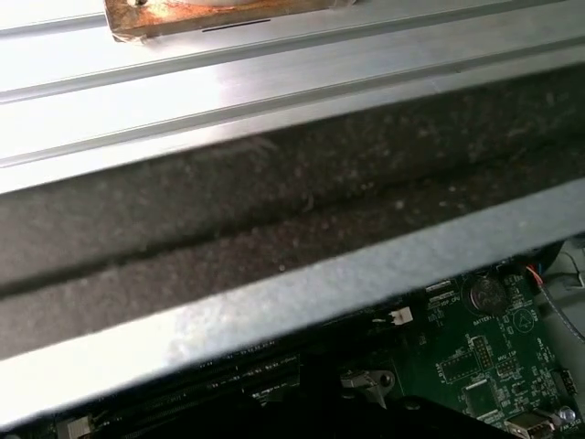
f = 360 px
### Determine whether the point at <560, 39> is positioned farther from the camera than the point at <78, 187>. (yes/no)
yes

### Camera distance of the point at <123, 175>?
31 millimeters

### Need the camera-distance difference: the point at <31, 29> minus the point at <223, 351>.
178 millimeters

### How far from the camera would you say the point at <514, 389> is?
185 millimeters

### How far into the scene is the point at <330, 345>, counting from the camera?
175 millimeters

